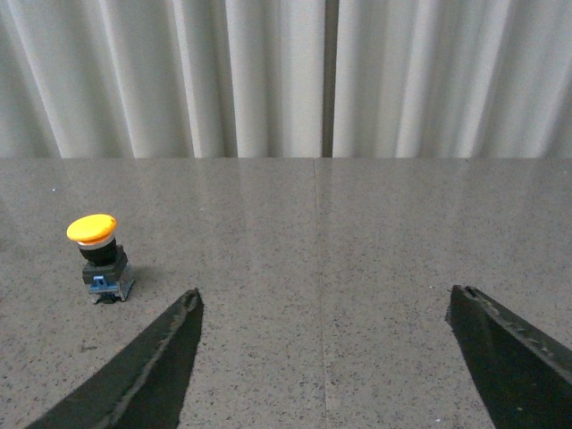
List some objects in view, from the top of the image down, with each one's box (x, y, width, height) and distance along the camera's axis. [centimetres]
white curtain: [0, 0, 572, 157]; 62.2 cm
yellow push button switch: [67, 214, 49, 31]; 29.2 cm

